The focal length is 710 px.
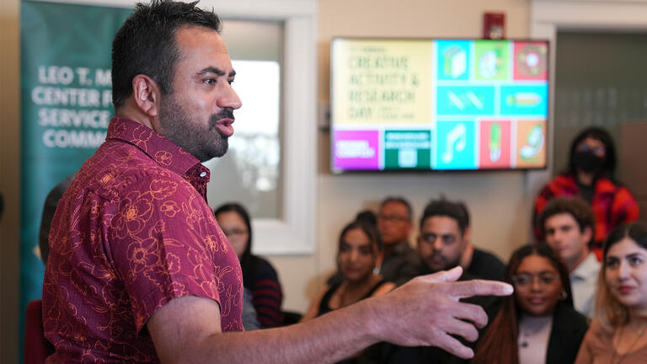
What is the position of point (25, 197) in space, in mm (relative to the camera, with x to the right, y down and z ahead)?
(-1538, 81, 3645)

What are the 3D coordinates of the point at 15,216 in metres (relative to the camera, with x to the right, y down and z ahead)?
(-1.69, 0.19, 3.88)

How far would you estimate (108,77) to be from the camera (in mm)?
3742

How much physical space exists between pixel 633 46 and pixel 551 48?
126 cm

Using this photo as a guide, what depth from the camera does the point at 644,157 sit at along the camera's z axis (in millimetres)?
4375

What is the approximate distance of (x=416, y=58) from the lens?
4.13 meters

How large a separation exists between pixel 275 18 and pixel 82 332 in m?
3.30

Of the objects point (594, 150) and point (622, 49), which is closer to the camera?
point (594, 150)

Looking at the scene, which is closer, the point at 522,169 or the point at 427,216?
the point at 427,216

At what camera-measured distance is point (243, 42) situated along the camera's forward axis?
4199mm

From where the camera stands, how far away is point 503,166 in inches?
166

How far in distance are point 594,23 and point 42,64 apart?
3.27 m

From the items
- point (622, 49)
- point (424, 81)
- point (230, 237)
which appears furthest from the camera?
point (622, 49)

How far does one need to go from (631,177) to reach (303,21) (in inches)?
90.1

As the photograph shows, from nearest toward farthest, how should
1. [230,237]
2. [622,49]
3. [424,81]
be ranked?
[230,237] → [424,81] → [622,49]

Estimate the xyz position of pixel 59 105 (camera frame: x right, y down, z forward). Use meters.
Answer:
(-1.38, -0.40, 3.69)

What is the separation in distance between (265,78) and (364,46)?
0.62 meters

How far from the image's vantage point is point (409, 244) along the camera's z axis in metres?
4.15

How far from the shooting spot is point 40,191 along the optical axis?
366 cm

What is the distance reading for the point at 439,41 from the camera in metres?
4.12

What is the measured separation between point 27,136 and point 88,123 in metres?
0.31

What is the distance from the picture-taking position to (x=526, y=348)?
259 centimetres
